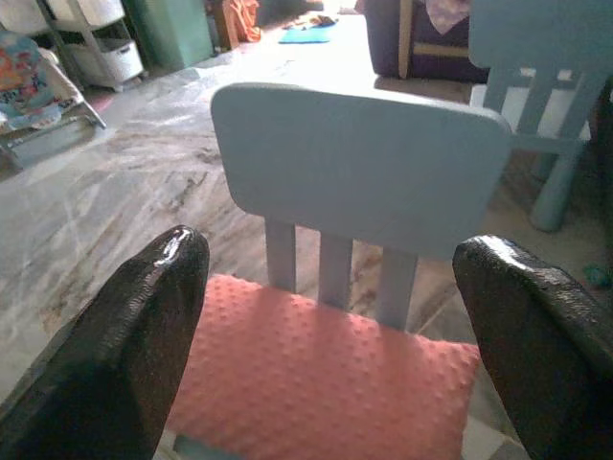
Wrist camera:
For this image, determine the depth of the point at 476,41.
Its depth is about 0.852 m.
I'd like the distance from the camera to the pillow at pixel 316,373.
Roughly 0.469 m from the viewpoint.
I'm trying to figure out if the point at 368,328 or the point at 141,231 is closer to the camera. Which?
The point at 368,328, it seems.
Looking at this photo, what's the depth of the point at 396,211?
The camera is 0.475 m from the point at 396,211.
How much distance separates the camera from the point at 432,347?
Around 0.499 m.
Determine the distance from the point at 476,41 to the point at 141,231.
I get 1.096 m.
